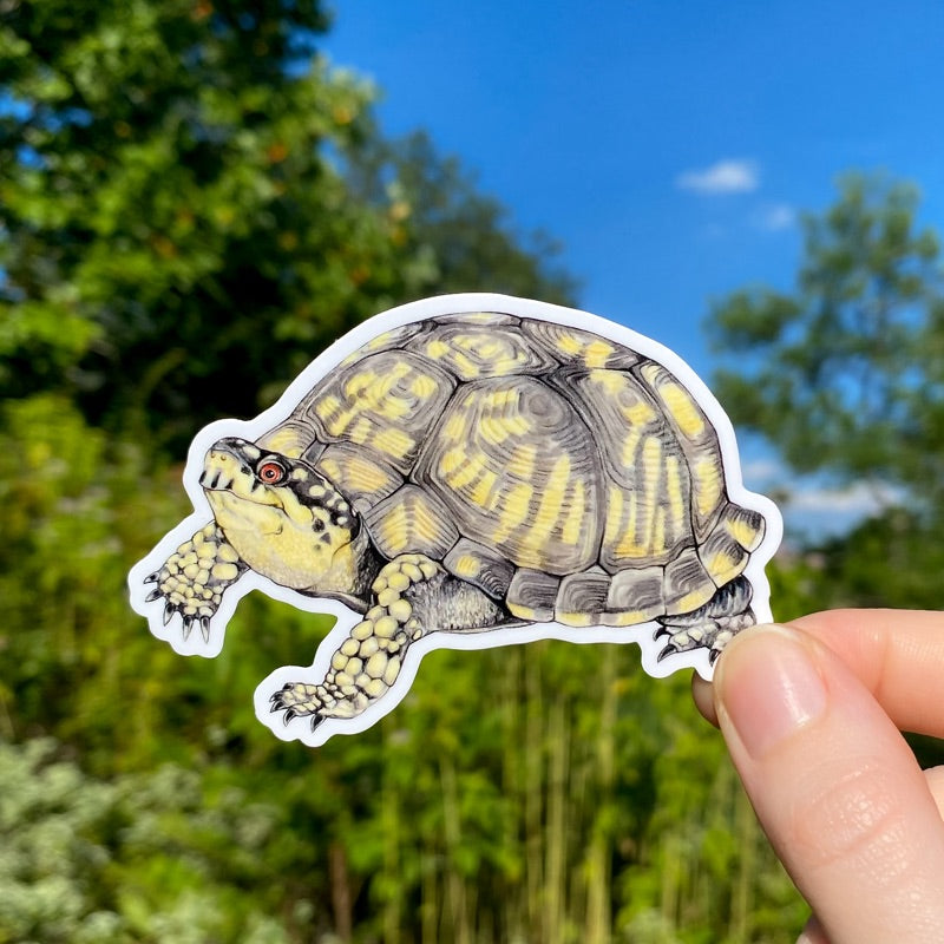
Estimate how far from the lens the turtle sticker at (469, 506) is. 14.6 cm
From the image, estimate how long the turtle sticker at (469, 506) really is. 8.4 cm
